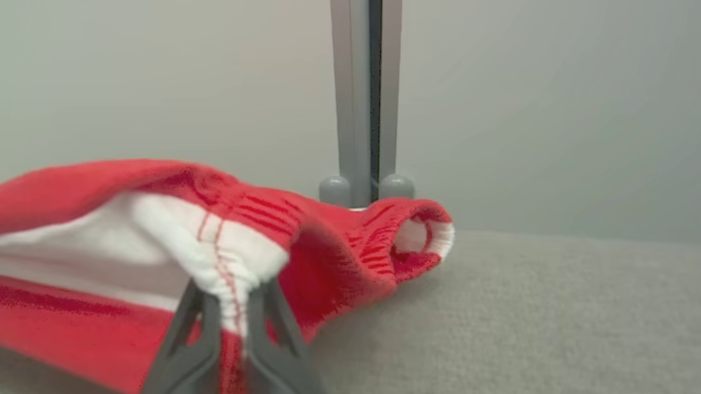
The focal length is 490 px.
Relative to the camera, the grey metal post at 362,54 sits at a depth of fifty-two centimetres.
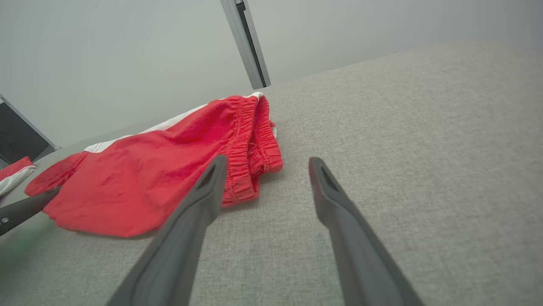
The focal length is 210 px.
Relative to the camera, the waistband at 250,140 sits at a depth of nineteen centimetres.
